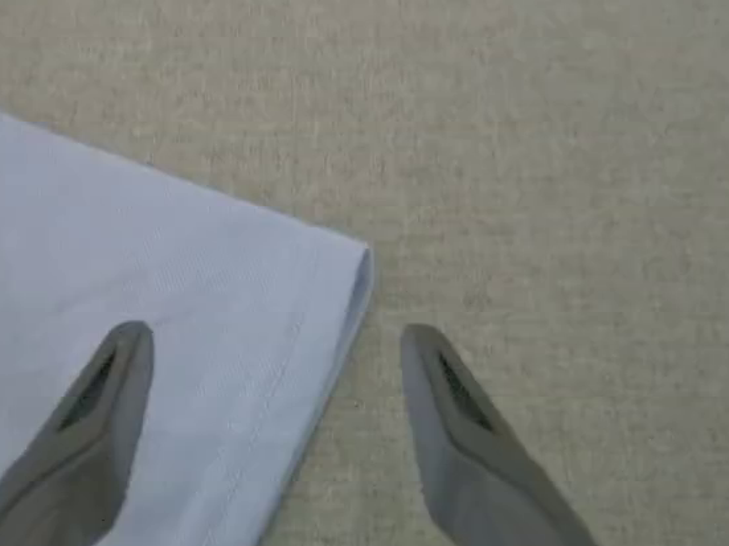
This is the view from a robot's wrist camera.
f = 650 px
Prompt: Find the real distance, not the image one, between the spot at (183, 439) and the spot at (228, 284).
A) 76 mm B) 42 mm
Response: B

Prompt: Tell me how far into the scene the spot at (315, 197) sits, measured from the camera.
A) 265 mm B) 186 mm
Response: B

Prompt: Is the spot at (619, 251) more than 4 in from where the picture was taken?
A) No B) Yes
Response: B

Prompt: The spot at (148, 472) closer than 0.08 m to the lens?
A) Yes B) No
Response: B

